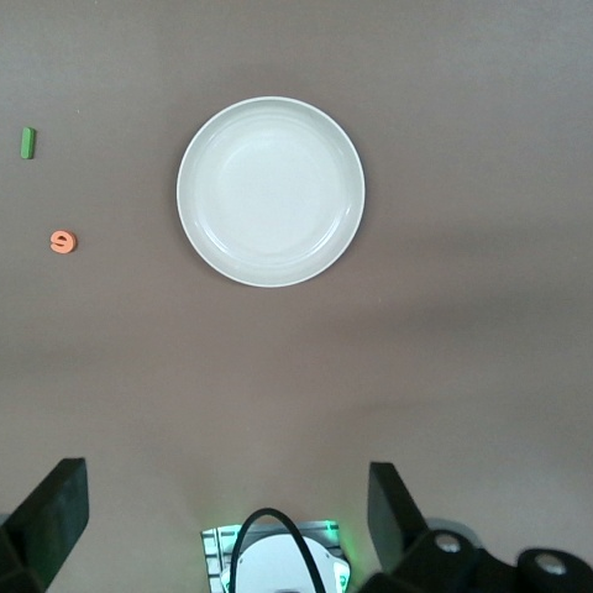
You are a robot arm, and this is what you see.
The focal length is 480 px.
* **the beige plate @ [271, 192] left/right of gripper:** right
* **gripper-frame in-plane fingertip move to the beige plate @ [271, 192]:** 2.2 cm right, 13.3 cm up
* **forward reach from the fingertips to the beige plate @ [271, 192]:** 37.2 cm
